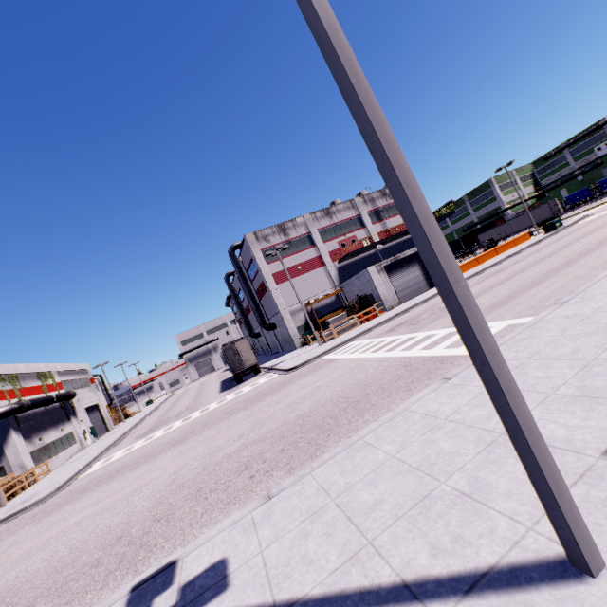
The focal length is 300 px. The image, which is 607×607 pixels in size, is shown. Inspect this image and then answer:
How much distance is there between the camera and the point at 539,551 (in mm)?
2855

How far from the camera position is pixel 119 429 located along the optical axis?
39.1 m

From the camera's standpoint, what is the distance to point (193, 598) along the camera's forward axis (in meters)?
4.26

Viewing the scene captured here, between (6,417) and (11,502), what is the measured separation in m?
8.48

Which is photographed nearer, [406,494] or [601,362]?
[406,494]

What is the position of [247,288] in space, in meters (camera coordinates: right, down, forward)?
(-7.50, -1.95, 40.31)

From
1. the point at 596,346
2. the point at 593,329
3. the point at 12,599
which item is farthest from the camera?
the point at 12,599

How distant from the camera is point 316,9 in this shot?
2.72 metres

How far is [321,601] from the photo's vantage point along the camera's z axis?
3357mm

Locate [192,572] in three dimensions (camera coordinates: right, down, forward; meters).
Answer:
(-1.78, 4.29, 4.84)

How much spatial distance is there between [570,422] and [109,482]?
17995mm

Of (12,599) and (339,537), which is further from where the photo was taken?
(12,599)

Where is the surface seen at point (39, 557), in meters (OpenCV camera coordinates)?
(-8.02, 7.71, 9.22)

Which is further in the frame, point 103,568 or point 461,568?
point 103,568

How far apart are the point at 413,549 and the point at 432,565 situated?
0.31m

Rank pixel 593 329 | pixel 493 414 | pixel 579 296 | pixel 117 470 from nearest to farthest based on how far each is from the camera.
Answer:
1. pixel 493 414
2. pixel 593 329
3. pixel 579 296
4. pixel 117 470

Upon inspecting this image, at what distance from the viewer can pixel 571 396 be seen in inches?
190

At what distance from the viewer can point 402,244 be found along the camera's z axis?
42.6 m

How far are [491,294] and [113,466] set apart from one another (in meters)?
24.1

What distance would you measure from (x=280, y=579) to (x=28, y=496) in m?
25.0

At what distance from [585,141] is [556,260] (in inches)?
3086

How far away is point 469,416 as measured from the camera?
5.59 m

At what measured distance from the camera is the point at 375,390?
401 inches
